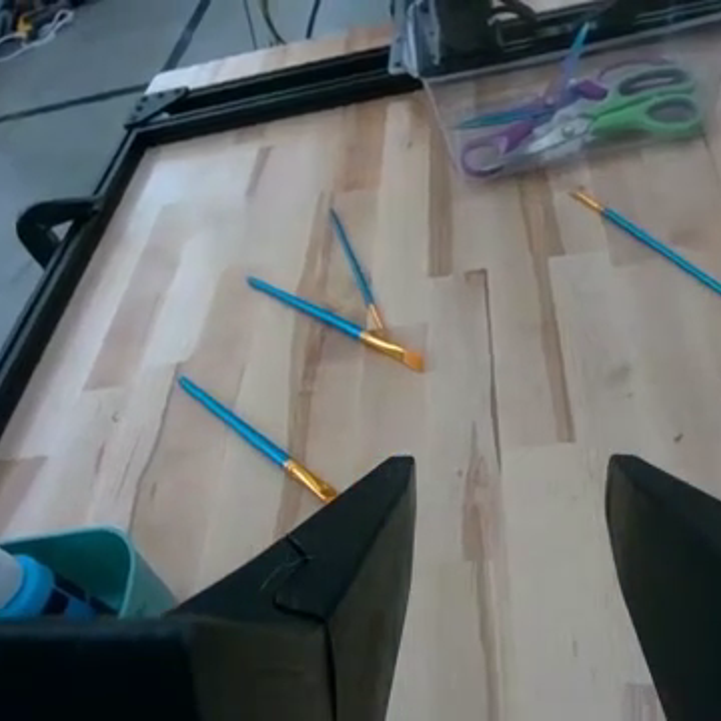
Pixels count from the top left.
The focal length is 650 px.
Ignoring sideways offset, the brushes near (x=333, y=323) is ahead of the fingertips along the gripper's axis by 0.35 m.
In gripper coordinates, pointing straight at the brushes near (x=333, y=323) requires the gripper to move down.
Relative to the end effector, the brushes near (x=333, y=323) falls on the left.
